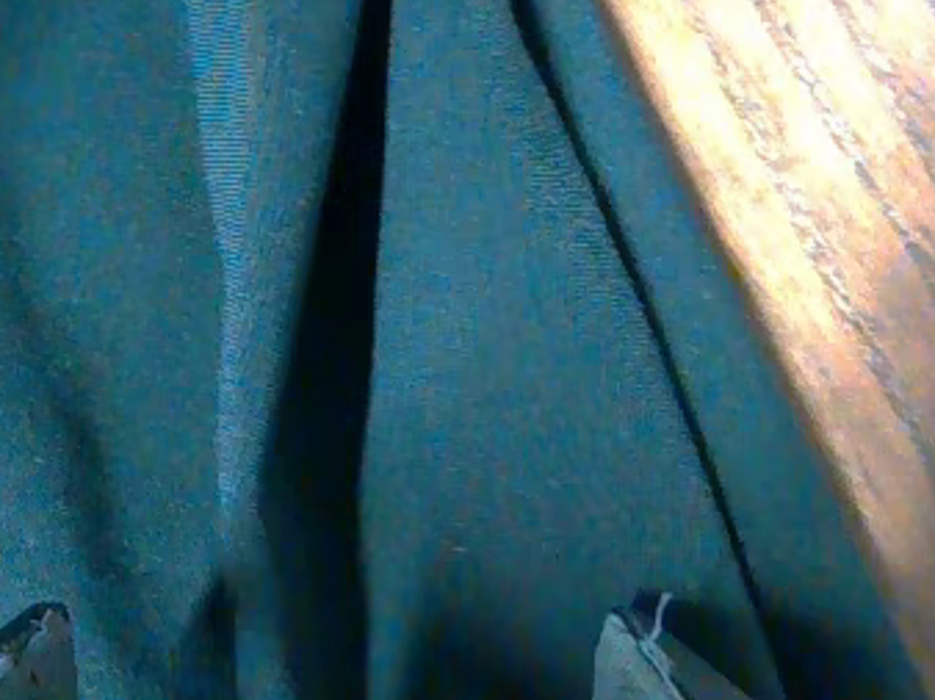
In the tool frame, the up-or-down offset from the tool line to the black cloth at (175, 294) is 0.024 m up.
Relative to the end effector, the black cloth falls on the left.
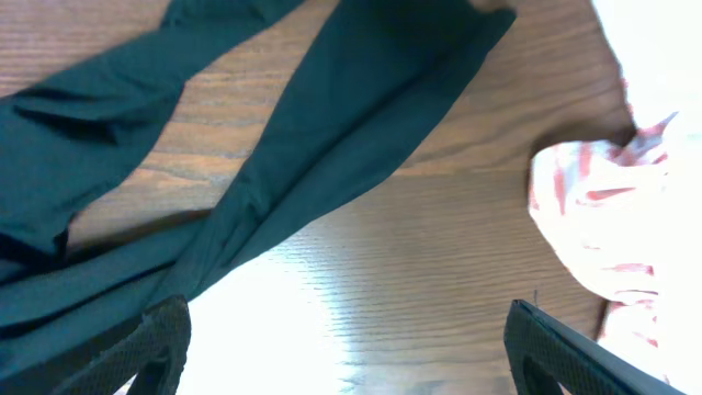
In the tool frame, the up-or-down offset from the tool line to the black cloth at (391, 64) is 0.049 m up.
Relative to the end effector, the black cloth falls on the right.
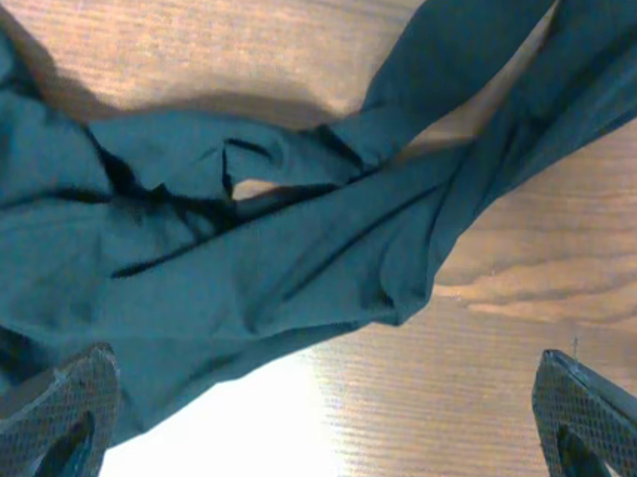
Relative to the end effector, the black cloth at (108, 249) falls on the left.
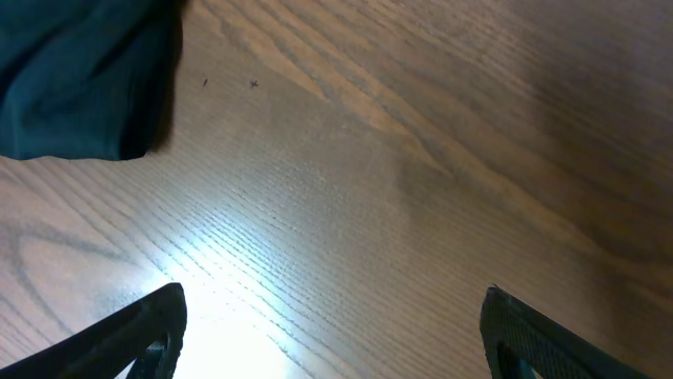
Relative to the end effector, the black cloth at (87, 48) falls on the left.
